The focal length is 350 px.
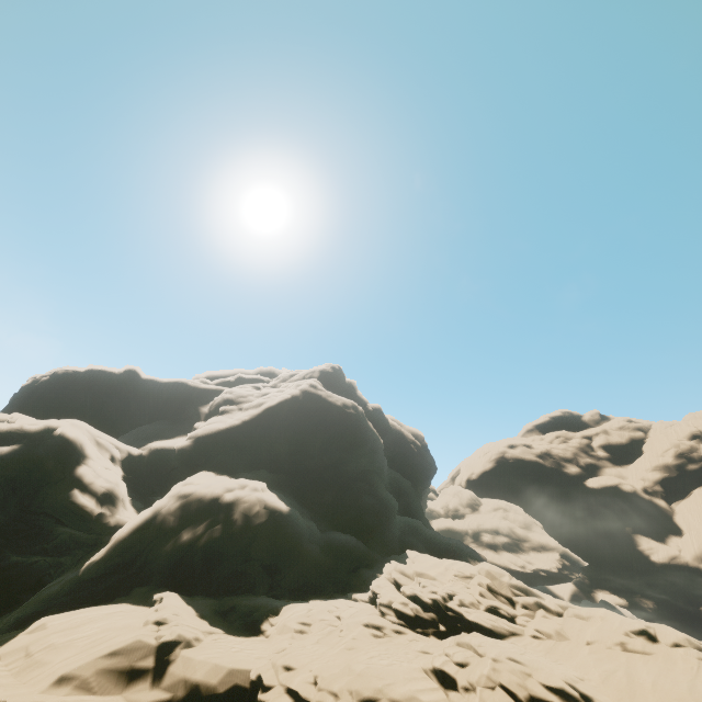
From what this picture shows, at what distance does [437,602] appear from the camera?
57.0ft

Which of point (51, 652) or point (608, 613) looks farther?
point (608, 613)

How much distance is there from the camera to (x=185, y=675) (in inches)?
521

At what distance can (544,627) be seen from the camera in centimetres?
1564

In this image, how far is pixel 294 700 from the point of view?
1170 centimetres

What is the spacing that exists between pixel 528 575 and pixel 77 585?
242ft

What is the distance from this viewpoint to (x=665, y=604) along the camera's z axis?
261 ft

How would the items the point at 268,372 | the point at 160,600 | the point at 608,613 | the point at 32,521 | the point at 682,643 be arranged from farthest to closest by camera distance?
the point at 268,372
the point at 32,521
the point at 160,600
the point at 608,613
the point at 682,643

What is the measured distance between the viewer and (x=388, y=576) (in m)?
21.1

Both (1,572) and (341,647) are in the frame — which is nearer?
(341,647)

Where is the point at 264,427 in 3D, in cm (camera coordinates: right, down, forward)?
(-959, 849, 3909)

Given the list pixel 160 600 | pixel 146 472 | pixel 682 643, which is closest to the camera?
pixel 682 643

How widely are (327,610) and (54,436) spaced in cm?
2120

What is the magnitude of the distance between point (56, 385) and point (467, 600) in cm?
5259

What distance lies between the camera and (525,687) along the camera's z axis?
1088cm

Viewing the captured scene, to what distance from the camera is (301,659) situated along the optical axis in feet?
44.5

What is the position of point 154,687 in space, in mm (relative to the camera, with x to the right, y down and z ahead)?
(-7231, 12347, 12891)

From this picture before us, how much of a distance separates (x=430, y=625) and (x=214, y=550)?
42.4ft

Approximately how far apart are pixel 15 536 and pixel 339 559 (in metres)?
21.1

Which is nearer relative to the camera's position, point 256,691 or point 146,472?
point 256,691

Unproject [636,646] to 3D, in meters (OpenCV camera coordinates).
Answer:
(10.50, 10.86, 12.90)

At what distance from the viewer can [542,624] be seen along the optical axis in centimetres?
1587

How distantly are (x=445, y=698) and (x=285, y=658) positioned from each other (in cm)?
598
